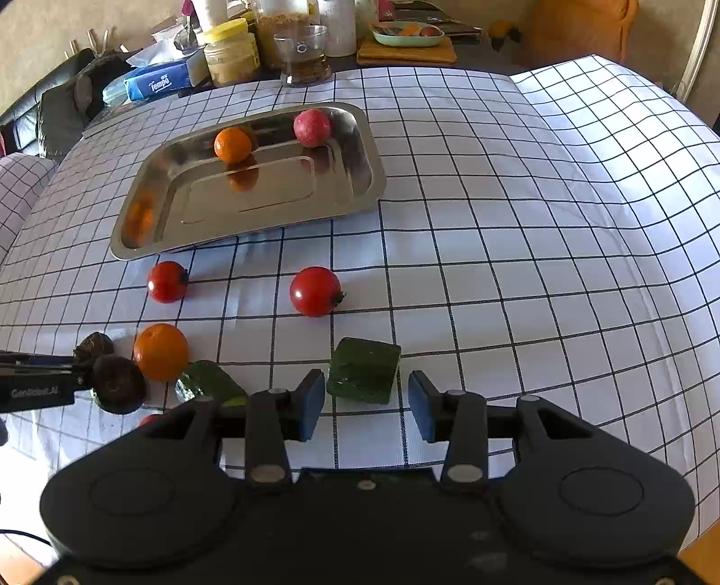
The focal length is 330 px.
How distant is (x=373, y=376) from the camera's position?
17.8cm

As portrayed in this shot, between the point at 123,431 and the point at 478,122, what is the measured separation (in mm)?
488

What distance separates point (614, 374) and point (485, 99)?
39.9 cm

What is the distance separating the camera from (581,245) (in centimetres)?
26.2

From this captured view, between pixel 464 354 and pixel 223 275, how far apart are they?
0.194 m

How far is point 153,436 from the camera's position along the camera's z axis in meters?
0.063

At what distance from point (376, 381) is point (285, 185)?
217 mm

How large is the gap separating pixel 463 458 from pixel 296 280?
6.99 inches

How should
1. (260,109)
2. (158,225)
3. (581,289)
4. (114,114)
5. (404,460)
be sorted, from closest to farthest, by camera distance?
(404,460) → (581,289) → (158,225) → (260,109) → (114,114)

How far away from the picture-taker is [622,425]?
17.9 centimetres

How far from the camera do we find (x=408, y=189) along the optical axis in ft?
0.977

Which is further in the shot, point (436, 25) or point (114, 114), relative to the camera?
point (436, 25)

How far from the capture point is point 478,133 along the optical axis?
35.1 centimetres

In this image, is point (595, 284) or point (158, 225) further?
point (158, 225)

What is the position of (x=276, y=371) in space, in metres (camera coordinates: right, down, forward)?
(-0.061, 0.050, 0.213)

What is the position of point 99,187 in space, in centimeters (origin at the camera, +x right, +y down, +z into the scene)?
(-37.8, -15.2, 34.0)

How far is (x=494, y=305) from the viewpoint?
0.769 ft

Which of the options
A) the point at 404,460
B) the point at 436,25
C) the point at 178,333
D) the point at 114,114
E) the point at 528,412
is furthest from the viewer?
the point at 436,25

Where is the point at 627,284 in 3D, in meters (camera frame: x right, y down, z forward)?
(0.236, -0.010, 0.241)

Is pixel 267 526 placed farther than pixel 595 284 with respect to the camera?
No

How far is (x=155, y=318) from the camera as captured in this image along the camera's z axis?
235mm

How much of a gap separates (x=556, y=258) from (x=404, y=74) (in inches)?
14.52

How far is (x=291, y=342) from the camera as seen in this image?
224mm
